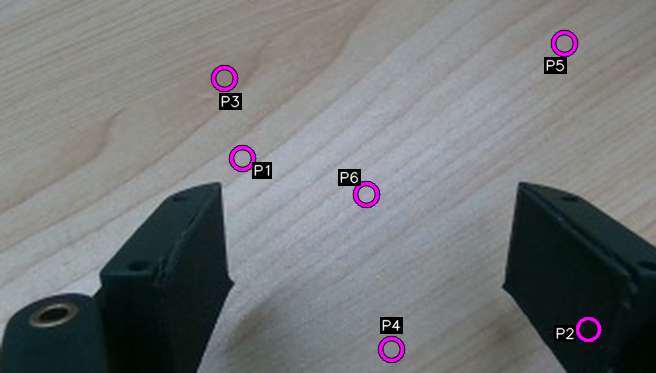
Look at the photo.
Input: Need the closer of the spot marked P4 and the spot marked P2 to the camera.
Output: The spot marked P2.
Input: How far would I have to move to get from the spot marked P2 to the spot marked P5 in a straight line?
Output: Looks like 11.2 cm.
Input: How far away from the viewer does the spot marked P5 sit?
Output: Roughly 15.7 cm.
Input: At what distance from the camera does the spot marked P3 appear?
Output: Depth: 15.6 cm.
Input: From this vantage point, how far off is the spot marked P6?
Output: 12.9 cm.
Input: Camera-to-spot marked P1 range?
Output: Roughly 13.8 cm from the viewpoint.
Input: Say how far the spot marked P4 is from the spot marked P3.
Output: I get 9.9 cm.
